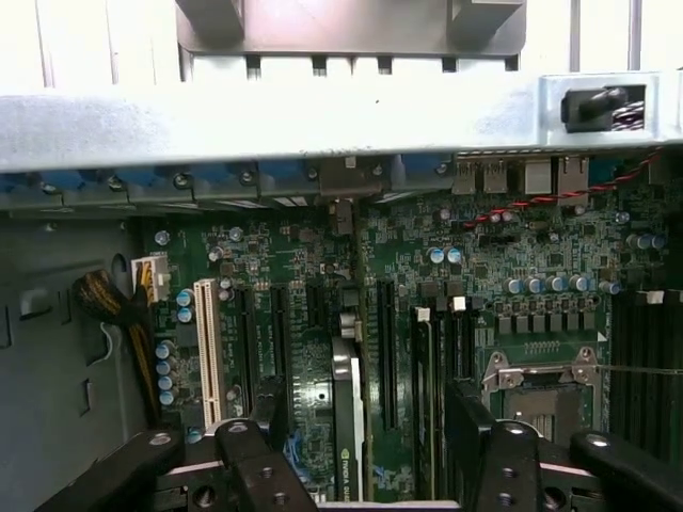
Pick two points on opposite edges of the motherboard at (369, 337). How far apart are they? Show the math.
Actual size: about 27.4 cm
Edge pixels: (158, 359), (613, 313)
Size in the image = sqrt((613 - 158)^2 + (359 - 313)^2) = 457 px
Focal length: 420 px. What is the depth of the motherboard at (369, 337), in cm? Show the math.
Distance from the camera = focal length * actual size / size in the image = 420 * 27.4 / 457 = 25.2 cm
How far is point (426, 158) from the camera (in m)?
0.122
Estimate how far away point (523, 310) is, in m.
0.253
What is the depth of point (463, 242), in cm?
24.7
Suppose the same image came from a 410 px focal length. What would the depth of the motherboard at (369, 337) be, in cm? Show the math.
Distance from the camera = focal length * actual size / size in the image = 410 * 27.4 / 457 = 24.6 cm
